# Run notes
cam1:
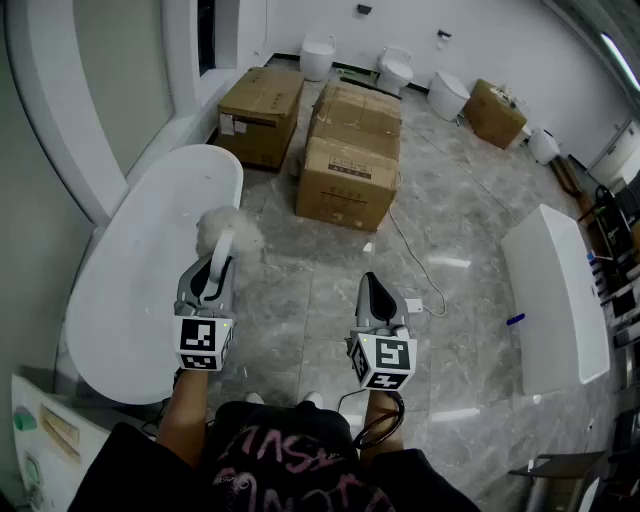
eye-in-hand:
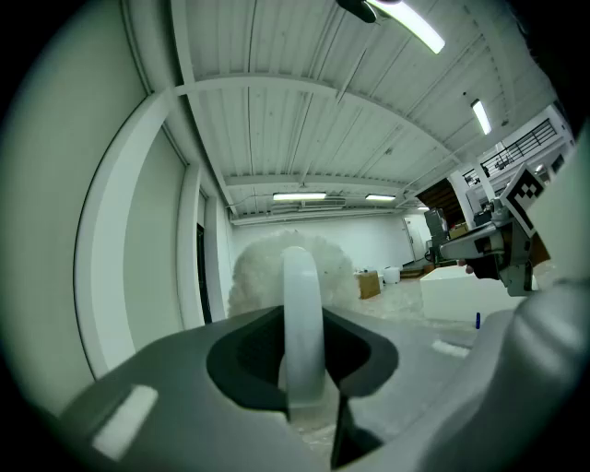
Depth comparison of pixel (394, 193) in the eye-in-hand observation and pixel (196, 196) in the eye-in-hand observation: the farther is pixel (394, 193) in the eye-in-hand observation.
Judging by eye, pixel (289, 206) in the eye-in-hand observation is 3.54 m from the camera.
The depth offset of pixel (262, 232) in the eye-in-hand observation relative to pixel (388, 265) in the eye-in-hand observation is -0.63 m.
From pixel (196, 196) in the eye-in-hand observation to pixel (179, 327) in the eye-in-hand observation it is 1.40 m.
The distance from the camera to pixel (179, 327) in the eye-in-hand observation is 0.93 m.
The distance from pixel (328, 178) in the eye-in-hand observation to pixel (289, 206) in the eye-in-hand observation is 1.28 m.
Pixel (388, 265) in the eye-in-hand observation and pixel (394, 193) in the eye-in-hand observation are 2.42 m apart.
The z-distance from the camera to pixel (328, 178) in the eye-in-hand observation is 2.67 m.
